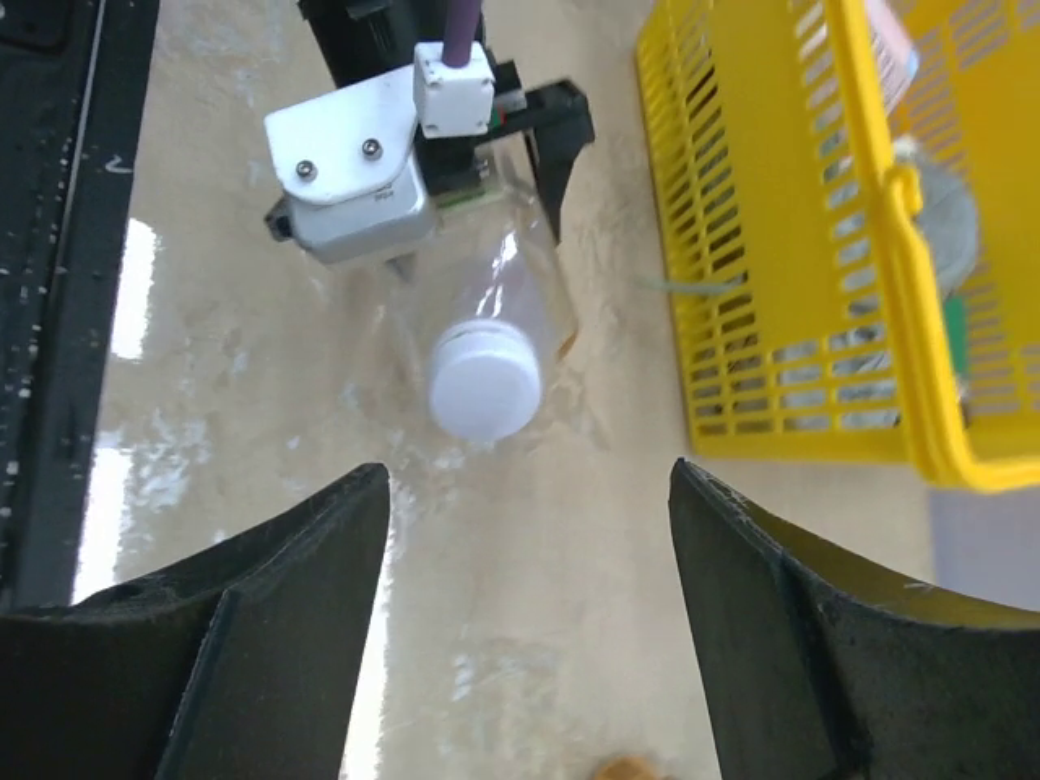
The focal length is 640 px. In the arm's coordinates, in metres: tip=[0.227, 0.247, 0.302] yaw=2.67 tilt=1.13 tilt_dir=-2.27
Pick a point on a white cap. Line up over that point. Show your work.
White cap: at (485, 372)
Where the gripper would land: (335, 510)
Offset right in the image ~ 0.010 m
Offset up in the image ~ 0.039 m
Image right, in the arm's axes = (cos(yaw), sin(yaw)) = (cos(2.67), sin(2.67)) = (-0.891, 0.454)
Image up, in the arm's axes = (-sin(yaw), cos(yaw)) = (-0.454, -0.891)
Move = offset right * image right + offset up * image up = 0.010 * (-0.891, 0.454) + 0.039 * (-0.454, -0.891) = (-0.027, -0.030) m
Goal = tip + move = (0.227, 0.247) + (-0.027, -0.030) = (0.200, 0.217) m
Length of the move = sqrt((-0.027)**2 + (-0.030)**2) = 0.040 m
Lined up before the move (within 0.02 m)? 0.040 >= 0.02, so no
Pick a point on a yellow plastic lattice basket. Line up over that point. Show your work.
Yellow plastic lattice basket: at (759, 88)
Where the gripper would land: (335, 510)
Offset right in the image ~ 0.226 m
Offset up in the image ~ 0.270 m
Image right, in the arm's axes = (cos(yaw), sin(yaw)) = (cos(2.67), sin(2.67)) = (-0.891, 0.454)
Image up, in the arm's axes = (-sin(yaw), cos(yaw)) = (-0.454, -0.891)
Move = offset right * image right + offset up * image up = 0.226 * (-0.891, 0.454) + 0.270 * (-0.454, -0.891) = (-0.324, -0.138) m
Goal = tip + move = (0.227, 0.247) + (-0.324, -0.138) = (-0.097, 0.109) m
Length of the move = sqrt((-0.324)**2 + (-0.138)**2) = 0.352 m
Lined up before the move (within 0.02 m)? 0.352 >= 0.02, so no
